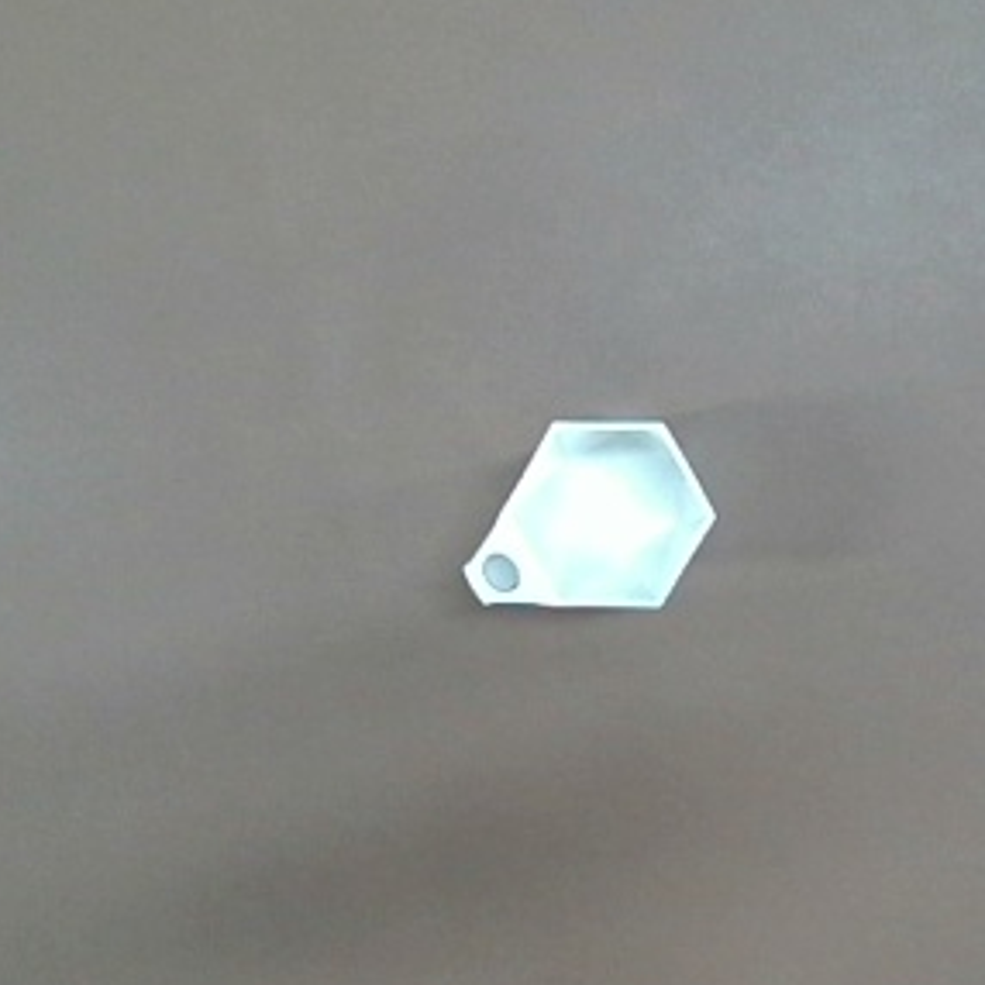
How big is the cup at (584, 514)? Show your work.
Physical size ≈ 10.6 cm
Opposite edges: (497, 514), (714, 514)
Size in the image = 714 - 497 = 217 px
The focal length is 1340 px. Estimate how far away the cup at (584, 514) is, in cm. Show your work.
Distance from the camera = focal length × physical size / size in the image = 1340 × 10.6 / 217 = 65.5 cm
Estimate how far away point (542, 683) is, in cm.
66.8
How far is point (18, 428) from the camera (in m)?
0.660
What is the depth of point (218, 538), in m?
0.664
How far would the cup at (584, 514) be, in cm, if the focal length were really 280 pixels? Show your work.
Distance from the camera = focal length × physical size / size in the image = 280 × 10.6 / 217 = 13.7 cm
